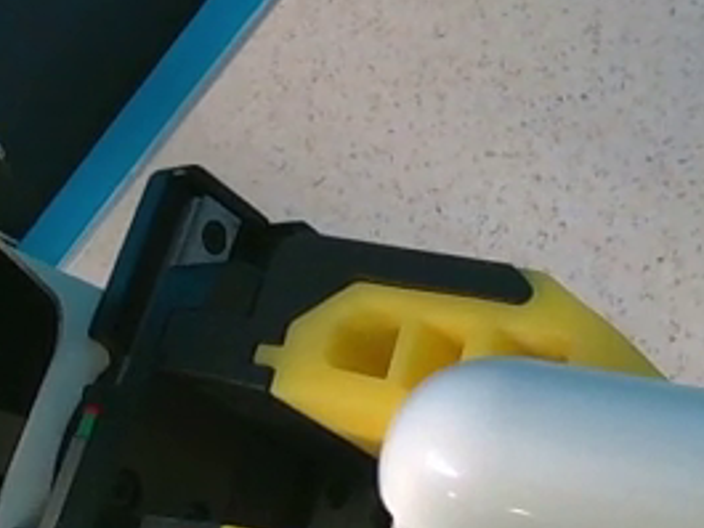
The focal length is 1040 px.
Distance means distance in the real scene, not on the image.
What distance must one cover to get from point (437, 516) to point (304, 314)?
0.149 ft

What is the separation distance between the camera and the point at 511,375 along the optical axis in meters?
0.117

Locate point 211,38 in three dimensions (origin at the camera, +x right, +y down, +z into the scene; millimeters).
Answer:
(-96, -154, 719)

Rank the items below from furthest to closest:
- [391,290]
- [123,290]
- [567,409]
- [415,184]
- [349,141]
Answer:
[349,141]
[415,184]
[123,290]
[391,290]
[567,409]

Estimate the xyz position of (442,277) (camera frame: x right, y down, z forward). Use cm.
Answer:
(1.3, 0.2, 14.8)

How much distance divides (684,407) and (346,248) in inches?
2.38

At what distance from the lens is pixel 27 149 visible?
72.3 centimetres

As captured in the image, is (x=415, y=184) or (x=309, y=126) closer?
(x=415, y=184)

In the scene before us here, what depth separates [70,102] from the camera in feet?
2.374

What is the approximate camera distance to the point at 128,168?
71.6 centimetres

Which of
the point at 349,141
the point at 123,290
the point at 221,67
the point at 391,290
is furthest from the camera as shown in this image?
the point at 221,67

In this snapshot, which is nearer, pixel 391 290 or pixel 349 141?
pixel 391 290

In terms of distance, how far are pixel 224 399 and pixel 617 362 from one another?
60 mm

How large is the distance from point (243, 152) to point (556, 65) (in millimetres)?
204

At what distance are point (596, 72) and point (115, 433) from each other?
423mm

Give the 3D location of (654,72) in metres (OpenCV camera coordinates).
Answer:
(0.146, -0.092, 0.510)

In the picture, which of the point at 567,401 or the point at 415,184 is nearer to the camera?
the point at 567,401

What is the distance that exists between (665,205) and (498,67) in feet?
0.433

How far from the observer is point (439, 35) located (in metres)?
0.595

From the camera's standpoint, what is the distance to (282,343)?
0.150 m

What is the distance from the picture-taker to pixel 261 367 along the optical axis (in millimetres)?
148

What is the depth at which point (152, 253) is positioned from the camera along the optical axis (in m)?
0.176

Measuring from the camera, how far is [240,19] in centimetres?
70.9
